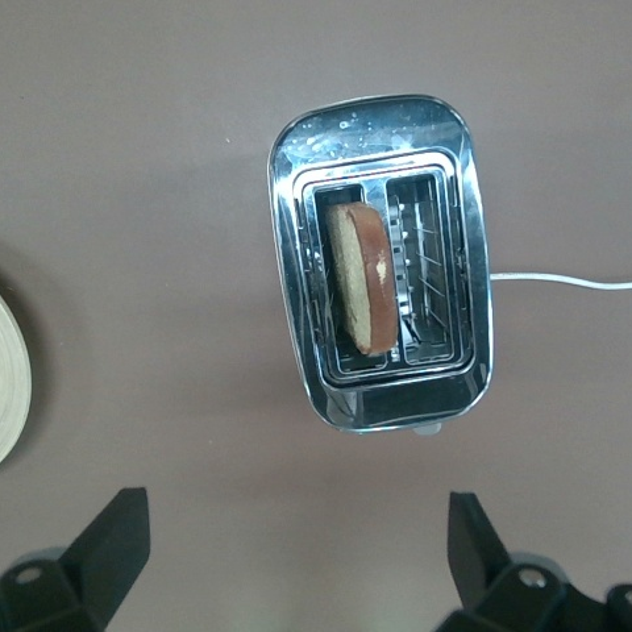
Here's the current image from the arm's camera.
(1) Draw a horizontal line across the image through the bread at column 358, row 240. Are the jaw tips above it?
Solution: No
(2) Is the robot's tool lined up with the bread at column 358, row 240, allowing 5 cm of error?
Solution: No
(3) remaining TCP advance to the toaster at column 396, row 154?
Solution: About 8.3 in
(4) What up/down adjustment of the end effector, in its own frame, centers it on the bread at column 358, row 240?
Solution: Up by 3.5 in
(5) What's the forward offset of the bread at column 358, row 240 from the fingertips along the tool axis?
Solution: About 6.8 in
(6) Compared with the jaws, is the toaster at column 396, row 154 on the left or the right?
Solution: Right
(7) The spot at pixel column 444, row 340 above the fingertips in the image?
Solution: Yes
